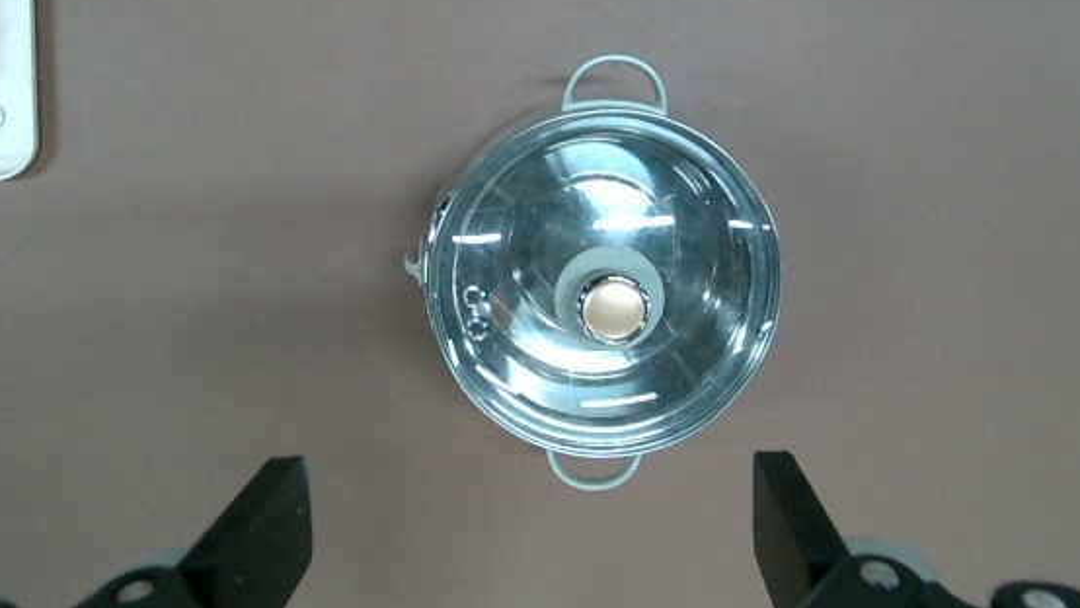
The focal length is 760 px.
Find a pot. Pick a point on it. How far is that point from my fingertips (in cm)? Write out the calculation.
Where the fingertips would meet: at (532, 466), depth: about 16.4 cm
Pot: at (597, 267), depth: about 47.1 cm
Ahead = object depth - fingertip depth = 47.1 - 16.4 = 30.7 cm
Right of the fingertips: about 2.0 cm
Down from the fingertips: about -1.2 cm
Total distance = sqrt(ahead^2 + right^2 + down^2) = sqrt(30.7^2 + 2.0^2 + (-1.2)^2) = 30.8 cm
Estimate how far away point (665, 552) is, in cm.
67.4
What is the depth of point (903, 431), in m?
0.673
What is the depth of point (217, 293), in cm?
62.5
